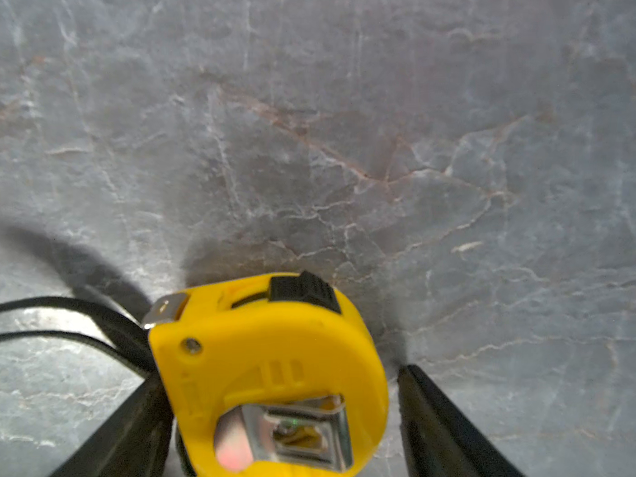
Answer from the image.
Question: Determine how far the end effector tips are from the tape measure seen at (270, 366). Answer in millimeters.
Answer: Approximately 32 millimeters.

